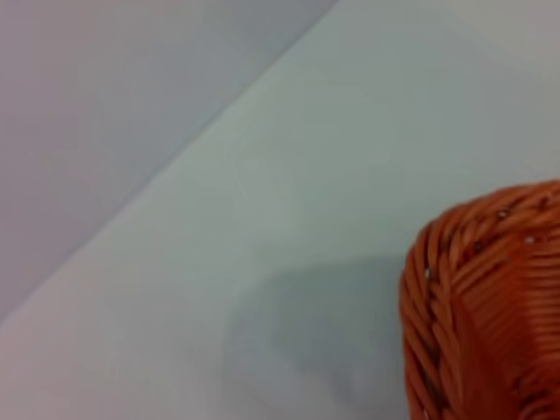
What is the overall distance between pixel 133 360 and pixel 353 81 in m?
0.20

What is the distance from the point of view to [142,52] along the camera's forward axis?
0.32 m

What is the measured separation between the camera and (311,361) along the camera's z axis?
0.988ft

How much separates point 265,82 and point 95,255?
0.14 m

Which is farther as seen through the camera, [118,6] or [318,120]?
[318,120]

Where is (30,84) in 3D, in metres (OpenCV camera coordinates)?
(-0.102, -0.051, 0.286)

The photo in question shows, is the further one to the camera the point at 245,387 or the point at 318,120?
the point at 318,120

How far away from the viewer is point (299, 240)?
340mm

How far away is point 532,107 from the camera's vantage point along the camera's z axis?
368mm

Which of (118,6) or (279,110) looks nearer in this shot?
(118,6)

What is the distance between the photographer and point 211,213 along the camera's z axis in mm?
359

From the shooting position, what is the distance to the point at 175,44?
0.34m

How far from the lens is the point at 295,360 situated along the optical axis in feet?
0.99

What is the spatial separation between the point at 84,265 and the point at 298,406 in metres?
0.14

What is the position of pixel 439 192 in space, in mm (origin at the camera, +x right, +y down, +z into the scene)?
(79, -9, 344)

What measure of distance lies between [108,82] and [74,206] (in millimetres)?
65

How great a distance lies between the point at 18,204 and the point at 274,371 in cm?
13.7

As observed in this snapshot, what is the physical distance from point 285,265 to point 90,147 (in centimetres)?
10.8

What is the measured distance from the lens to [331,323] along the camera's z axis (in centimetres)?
31.0

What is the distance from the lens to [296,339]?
30.9 centimetres

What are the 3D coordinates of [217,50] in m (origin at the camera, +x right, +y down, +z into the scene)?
(-0.032, -0.083, 0.363)
